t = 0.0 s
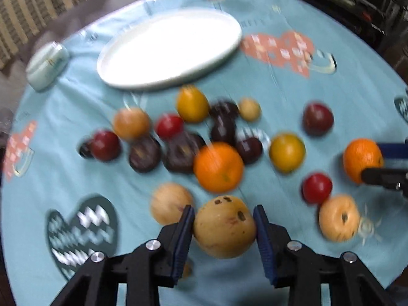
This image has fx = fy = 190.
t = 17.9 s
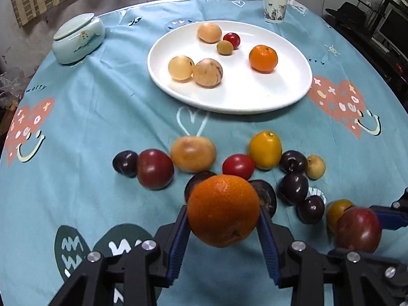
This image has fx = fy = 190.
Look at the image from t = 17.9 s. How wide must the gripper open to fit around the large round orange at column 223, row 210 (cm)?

4.0 centimetres

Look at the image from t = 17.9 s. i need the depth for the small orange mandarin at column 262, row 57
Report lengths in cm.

24.9 centimetres

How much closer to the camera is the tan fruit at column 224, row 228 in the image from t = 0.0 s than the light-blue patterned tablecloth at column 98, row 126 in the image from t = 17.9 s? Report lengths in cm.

12.0 centimetres

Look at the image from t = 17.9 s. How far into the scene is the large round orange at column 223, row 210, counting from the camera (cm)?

9.3 centimetres

